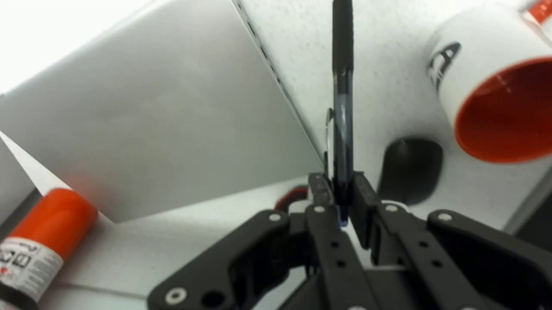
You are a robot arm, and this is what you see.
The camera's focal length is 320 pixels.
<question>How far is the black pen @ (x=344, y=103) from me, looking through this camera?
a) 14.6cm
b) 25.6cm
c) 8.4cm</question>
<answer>a) 14.6cm</answer>
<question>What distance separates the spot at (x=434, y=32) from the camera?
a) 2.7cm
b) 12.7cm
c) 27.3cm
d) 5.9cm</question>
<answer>c) 27.3cm</answer>
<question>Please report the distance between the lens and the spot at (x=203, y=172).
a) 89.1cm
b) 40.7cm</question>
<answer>b) 40.7cm</answer>
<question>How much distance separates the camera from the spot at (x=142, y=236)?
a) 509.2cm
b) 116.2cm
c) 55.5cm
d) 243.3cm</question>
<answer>c) 55.5cm</answer>
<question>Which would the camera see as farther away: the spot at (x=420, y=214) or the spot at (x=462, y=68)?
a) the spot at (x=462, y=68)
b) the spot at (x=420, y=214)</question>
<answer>b) the spot at (x=420, y=214)</answer>
